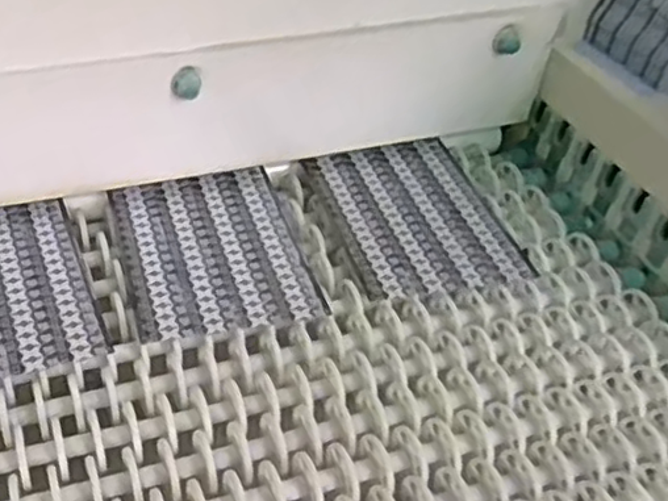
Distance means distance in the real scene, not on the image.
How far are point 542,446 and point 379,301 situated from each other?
155 mm

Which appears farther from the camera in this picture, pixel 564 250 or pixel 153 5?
pixel 564 250

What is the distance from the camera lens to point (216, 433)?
1.770 feet

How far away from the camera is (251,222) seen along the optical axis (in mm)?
669

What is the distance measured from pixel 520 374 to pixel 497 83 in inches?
11.62

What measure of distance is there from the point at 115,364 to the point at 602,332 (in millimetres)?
368

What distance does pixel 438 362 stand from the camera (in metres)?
0.612

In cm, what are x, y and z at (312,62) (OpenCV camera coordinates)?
(-2.1, -15.7, 67.5)

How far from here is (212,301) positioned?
0.594 m

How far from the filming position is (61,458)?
489 mm

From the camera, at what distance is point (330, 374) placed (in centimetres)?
56.6

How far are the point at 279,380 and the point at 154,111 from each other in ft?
0.809

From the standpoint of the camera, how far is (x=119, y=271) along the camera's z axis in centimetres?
61.1

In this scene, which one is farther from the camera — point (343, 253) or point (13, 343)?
point (343, 253)

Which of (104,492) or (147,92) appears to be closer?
(104,492)

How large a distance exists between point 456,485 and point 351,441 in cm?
7.1

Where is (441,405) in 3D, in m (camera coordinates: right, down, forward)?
(0.071, 0.108, 0.570)

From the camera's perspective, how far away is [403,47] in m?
0.702

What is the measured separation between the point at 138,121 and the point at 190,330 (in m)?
0.195

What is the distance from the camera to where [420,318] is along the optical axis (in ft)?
2.068

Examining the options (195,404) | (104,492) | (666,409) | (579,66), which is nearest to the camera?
(104,492)

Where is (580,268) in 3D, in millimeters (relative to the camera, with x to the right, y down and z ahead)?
(197, 16, 695)

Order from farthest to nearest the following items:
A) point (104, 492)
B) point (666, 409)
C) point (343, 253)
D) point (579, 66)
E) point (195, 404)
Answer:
point (579, 66) > point (343, 253) > point (666, 409) > point (195, 404) > point (104, 492)
